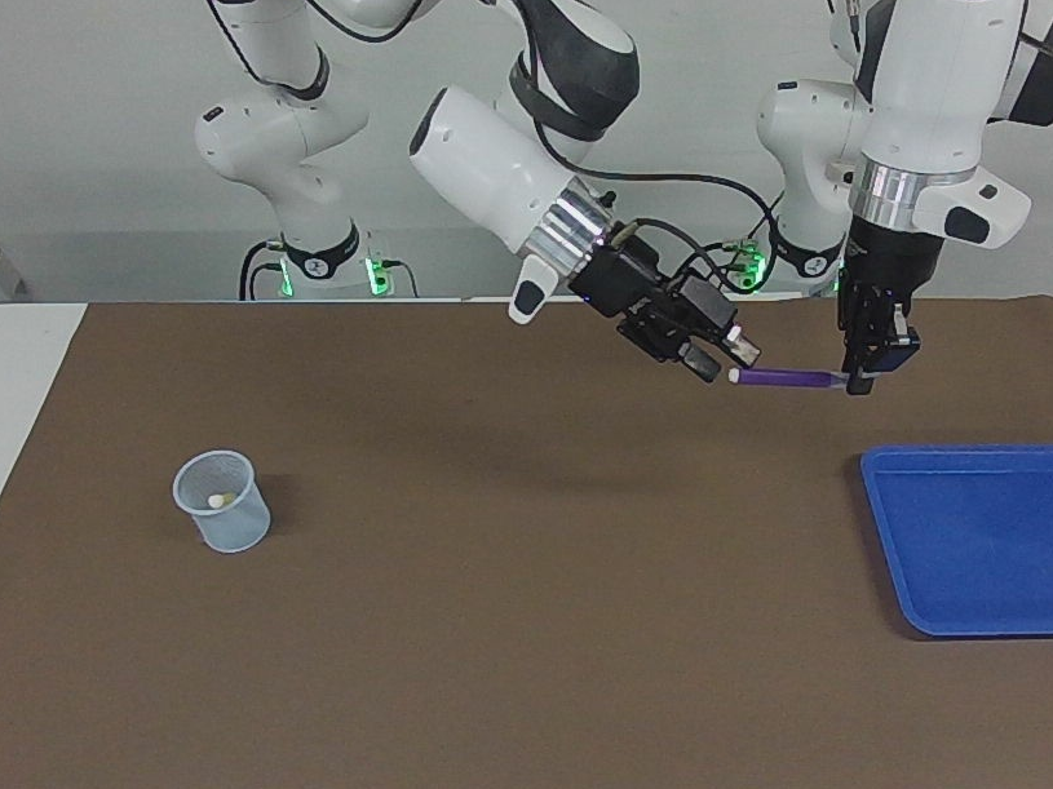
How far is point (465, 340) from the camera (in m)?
1.190
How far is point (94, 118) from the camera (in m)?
1.623
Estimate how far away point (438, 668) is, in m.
0.899
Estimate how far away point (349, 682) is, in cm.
88.9
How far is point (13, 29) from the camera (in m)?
1.474
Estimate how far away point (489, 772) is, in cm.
83.7
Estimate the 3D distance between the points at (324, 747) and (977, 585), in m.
0.783
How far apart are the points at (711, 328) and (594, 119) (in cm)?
20.8
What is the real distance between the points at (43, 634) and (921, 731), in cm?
99.6
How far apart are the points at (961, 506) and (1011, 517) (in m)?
0.065
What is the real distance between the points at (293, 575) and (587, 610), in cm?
35.9
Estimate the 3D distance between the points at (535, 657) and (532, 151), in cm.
54.6
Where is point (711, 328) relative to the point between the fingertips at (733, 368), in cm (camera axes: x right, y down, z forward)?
-3.2, -2.7, -6.6
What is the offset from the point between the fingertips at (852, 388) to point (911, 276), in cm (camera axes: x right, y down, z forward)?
0.6, -8.0, -11.9
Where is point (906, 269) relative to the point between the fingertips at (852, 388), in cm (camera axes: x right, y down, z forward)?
0.0, -8.5, -12.4
